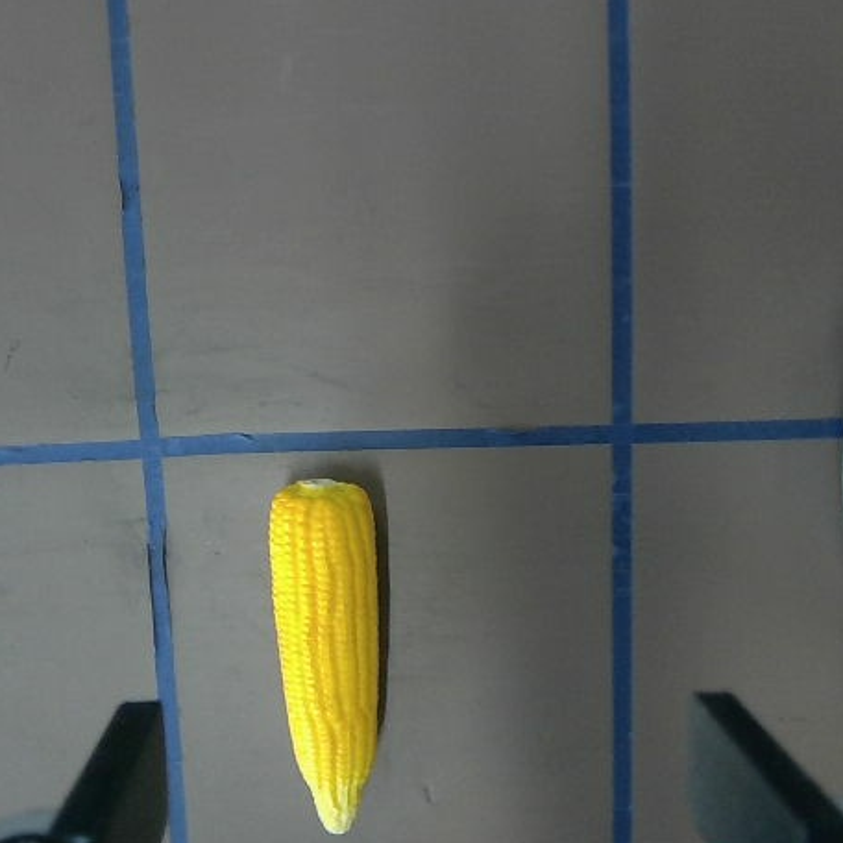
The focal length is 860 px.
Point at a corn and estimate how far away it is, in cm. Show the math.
Pixel: (320, 518)
Opposite edges: (280, 658), (377, 655)
Size in pixels = √((377 - 280)² + (658 - 655)²) = 97 px
Physical size ≈ 4.8 cm
Distance = focal length · physical size / size in pixels = 860 · 4.8 / 97 = 42.6 cm
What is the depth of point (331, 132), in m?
0.417
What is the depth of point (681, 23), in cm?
39.9
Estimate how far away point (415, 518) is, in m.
0.441
